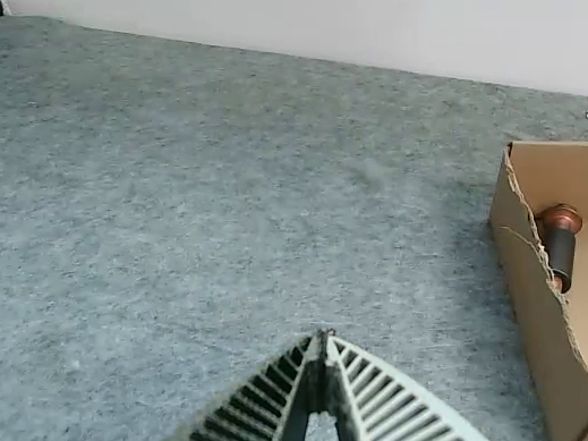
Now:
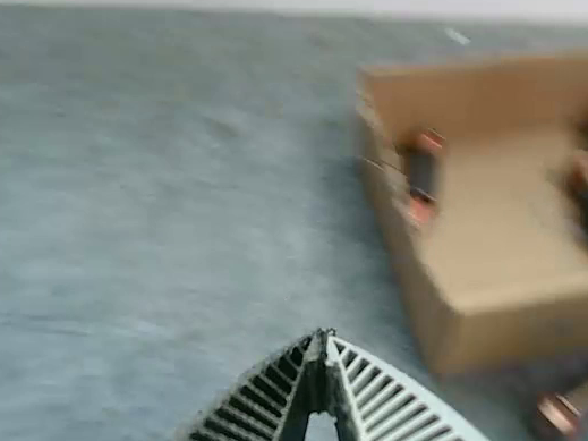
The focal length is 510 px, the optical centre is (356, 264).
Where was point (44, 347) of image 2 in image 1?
[185, 357]
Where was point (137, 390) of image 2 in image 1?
hidden
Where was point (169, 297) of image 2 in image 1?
[299, 330]
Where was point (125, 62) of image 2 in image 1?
[275, 104]
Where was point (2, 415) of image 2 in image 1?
[141, 416]
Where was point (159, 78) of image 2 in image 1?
[304, 122]
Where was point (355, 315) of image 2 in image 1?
[477, 381]
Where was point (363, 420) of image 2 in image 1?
on the gripper
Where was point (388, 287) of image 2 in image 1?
[512, 358]
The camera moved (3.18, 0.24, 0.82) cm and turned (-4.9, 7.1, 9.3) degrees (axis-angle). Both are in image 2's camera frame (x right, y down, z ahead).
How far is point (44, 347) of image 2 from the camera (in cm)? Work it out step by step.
Match in image 1: (185, 357)
Lens distortion: small
Without the rotation = (185, 357) rotated by (4.9, -7.1, -9.3) degrees = (129, 349)
Parallax in x = 129 - 44 = 85 px
Pixels from centre = 129 - 356 = -227 px
Depth = (focal length * move right - pixels from centre * move ahead) / parallax = (510 * 3.18 - (-227) * 0.82) / 85 = (1621.8 - (-186.14)) / 85 = 1807.94 / 85 = 21.3 cm
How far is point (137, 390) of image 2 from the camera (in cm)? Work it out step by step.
Match in image 1: hidden, so can't triangulate
Depth by eye: about 20.4 cm
